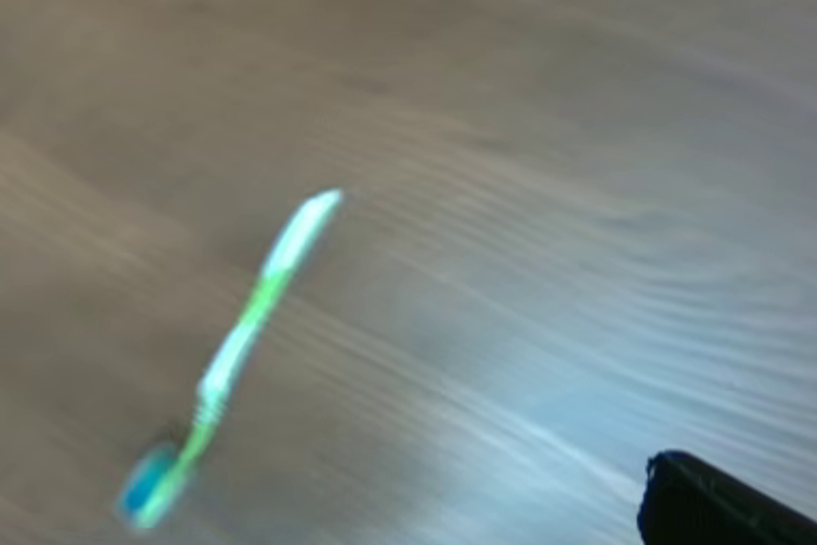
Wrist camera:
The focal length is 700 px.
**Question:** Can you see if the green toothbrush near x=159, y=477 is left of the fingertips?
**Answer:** Yes

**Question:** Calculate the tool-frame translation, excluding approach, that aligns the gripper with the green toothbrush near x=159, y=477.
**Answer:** 74 mm left / 196 mm down

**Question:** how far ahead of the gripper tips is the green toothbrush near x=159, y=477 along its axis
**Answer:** 190 mm

